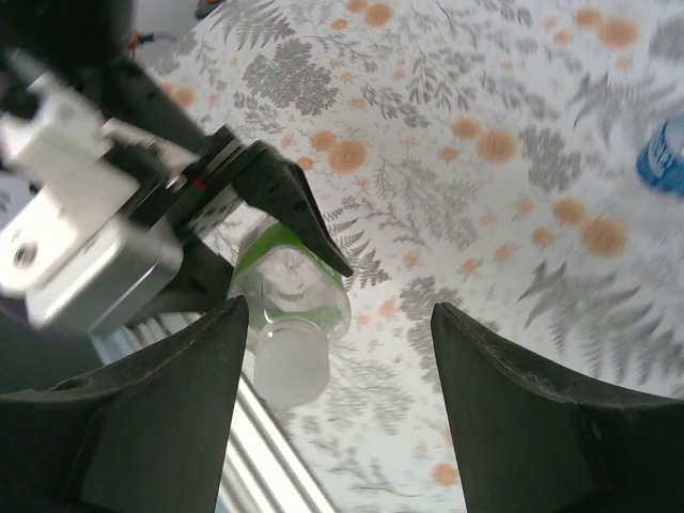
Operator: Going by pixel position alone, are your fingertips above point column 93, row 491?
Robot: yep
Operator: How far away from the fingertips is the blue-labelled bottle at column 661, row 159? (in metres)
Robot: 0.316 meters
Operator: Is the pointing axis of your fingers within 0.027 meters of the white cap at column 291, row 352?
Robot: nope
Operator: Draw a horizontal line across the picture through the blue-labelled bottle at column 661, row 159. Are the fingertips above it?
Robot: nope
